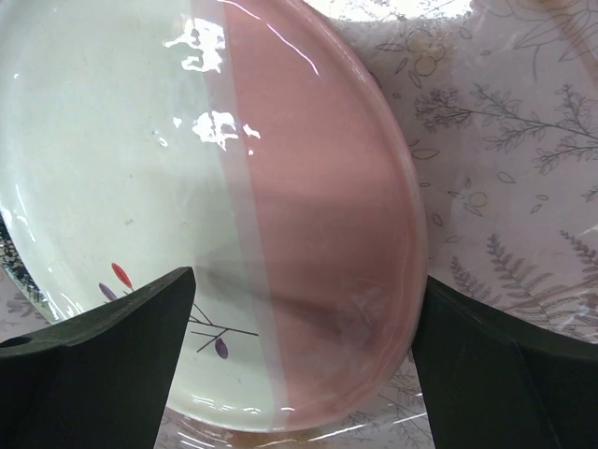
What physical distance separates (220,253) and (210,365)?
0.07m

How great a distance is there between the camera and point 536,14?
13.4cm

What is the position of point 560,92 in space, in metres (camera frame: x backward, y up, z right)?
(-0.142, 0.053, 0.102)

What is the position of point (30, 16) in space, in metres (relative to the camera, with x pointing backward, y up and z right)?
(-0.143, 0.083, -0.105)

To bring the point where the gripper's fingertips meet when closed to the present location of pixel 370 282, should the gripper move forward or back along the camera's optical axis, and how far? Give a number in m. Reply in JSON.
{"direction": "back", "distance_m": 0.019}

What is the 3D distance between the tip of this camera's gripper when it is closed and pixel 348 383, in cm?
5.0

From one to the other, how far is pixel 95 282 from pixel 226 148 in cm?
11.7

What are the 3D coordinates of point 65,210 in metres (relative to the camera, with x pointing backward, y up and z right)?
(-0.181, 0.009, -0.116)

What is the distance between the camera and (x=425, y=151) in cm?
16.1

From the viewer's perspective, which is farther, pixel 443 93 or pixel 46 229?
pixel 46 229

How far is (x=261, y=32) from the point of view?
11.1 centimetres

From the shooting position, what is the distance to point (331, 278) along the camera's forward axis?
135 mm

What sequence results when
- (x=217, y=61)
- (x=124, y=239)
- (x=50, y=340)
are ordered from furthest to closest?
(x=124, y=239) → (x=217, y=61) → (x=50, y=340)

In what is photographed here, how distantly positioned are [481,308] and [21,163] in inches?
8.23

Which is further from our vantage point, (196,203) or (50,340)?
(196,203)

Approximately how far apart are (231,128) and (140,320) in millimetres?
69

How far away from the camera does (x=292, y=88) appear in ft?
0.38

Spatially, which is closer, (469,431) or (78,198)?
(469,431)

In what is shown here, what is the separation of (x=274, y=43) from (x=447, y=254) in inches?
4.87

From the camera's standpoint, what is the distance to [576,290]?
0.559 ft

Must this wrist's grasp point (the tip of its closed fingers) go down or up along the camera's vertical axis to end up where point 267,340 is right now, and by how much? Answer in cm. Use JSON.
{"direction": "down", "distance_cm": 3.0}

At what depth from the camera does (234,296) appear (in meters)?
0.16

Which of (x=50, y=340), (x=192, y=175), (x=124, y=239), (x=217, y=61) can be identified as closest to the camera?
(x=50, y=340)

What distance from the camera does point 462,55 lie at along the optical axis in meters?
0.14

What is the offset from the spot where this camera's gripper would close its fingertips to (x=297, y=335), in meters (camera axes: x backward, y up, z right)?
(-0.004, -0.025, 0.001)

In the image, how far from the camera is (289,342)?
6.16 inches

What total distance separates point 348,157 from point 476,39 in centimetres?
7.7
